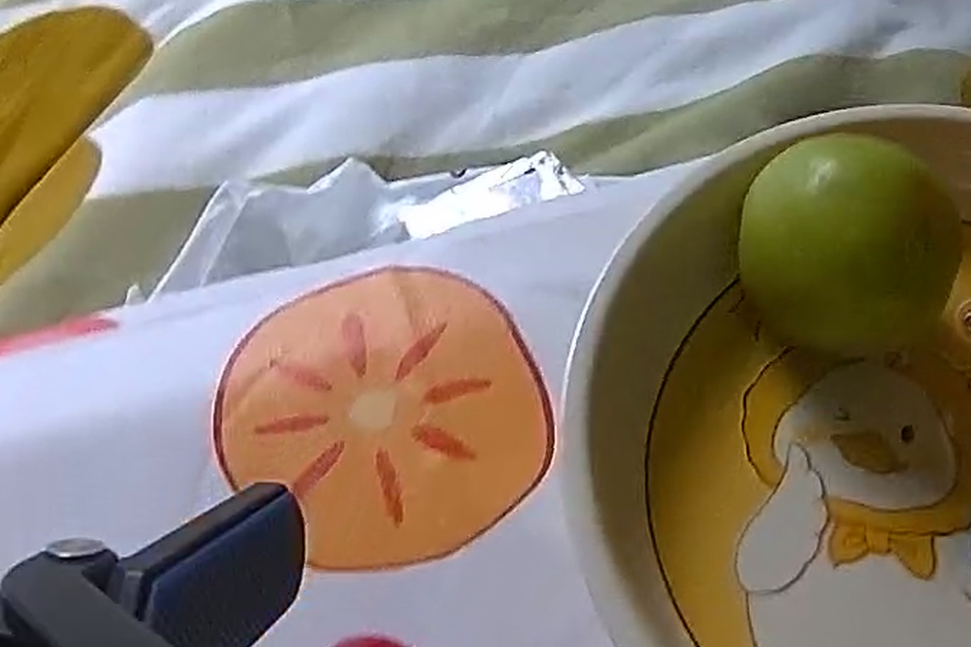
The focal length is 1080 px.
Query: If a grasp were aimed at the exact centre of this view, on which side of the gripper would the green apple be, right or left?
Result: Right
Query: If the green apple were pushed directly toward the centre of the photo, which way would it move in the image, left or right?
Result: Left
